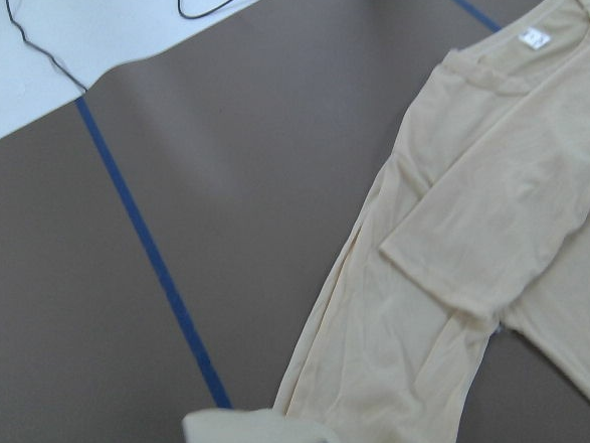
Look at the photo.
camera proximity the spot at (307, 283) vs the spot at (375, 397): the spot at (375, 397)
depth at the spot at (484, 121): 51.8 cm
more distant: the spot at (201, 120) or the spot at (417, 380): the spot at (201, 120)
front-most of the spot at (545, 71), the spot at (203, 41): the spot at (545, 71)
